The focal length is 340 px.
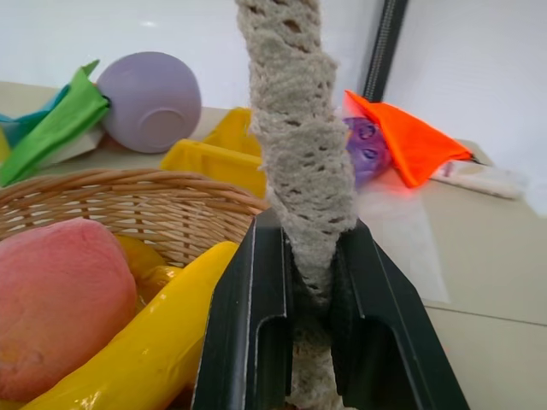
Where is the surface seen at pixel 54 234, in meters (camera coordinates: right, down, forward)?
(-0.094, 0.013, 0.146)

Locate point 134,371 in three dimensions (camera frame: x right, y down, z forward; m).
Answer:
(-0.047, 0.058, 0.116)

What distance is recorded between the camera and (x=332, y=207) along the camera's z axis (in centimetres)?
6.4

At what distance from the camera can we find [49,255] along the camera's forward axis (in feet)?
0.460

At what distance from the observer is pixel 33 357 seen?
4.93 inches

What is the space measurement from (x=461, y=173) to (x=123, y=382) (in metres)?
0.458

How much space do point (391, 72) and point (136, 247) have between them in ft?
2.454

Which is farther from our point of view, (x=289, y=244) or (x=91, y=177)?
(x=91, y=177)

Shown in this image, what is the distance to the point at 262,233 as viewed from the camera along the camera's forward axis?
0.068 m

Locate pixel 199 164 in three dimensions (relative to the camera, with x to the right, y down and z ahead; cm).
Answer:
(-6.4, -3.7, 31.2)

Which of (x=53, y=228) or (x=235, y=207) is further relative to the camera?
(x=235, y=207)

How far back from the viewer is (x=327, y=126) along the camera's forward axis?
63 mm

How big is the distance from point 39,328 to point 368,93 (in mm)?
807

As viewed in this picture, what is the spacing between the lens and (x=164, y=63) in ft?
1.266

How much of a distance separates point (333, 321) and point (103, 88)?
394 millimetres

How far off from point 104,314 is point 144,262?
64mm

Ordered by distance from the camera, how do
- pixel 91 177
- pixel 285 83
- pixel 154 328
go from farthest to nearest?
pixel 91 177 → pixel 154 328 → pixel 285 83

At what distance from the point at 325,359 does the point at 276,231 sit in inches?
1.27

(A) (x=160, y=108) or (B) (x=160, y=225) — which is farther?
(A) (x=160, y=108)

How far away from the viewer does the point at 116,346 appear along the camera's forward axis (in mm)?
124

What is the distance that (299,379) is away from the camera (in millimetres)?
79

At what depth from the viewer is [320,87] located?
0.206 ft

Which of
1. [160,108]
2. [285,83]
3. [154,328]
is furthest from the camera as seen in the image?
[160,108]
